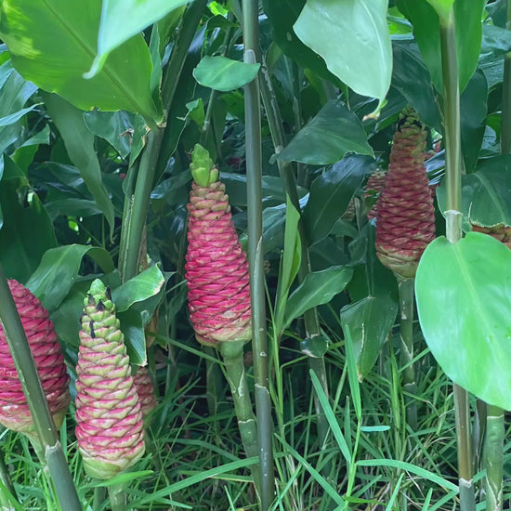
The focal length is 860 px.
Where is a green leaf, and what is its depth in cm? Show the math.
Position in the image: (80, 150)
Edges: (54, 94), (112, 229)
Span in the image = √((112 - 54)² + (229 - 94)²) = 147 px
Actual span ≈ 20.3 cm
Depth = focal length × actual span / span in the image = 860 × 20.3 / 147 = 118.8 cm
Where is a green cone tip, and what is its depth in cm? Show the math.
Position in the image: (203, 166)
Edges: (196, 144), (208, 185)
Span in the image = √((208 - 196)² + (185 - 144)²) = 43 px
Actual span ≈ 5.2 cm
Depth = focal length × actual span / span in the image = 860 × 5.2 / 43 = 104.0 cm
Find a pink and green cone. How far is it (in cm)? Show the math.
Position in the image: (215, 261)
Edges: (198, 144), (224, 341)
Span in the image = √((224 - 198)² + (341 - 144)²) = 199 px
Actual span ≈ 24.5 cm
Depth = focal length × actual span / span in the image = 860 × 24.5 / 199 = 105.9 cm
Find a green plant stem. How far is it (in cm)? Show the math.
Position in the image: (306, 257)
Edges: (264, 68), (328, 472)
Span in the image = √((328 - 264)² + (472 - 68)²) = 409 px
Actual span ≈ 56.8 cm
Depth = focal length × actual span / span in the image = 860 × 56.8 / 409 = 119.4 cm
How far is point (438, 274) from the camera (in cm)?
90.1
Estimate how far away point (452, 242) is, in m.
0.93
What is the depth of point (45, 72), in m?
0.98
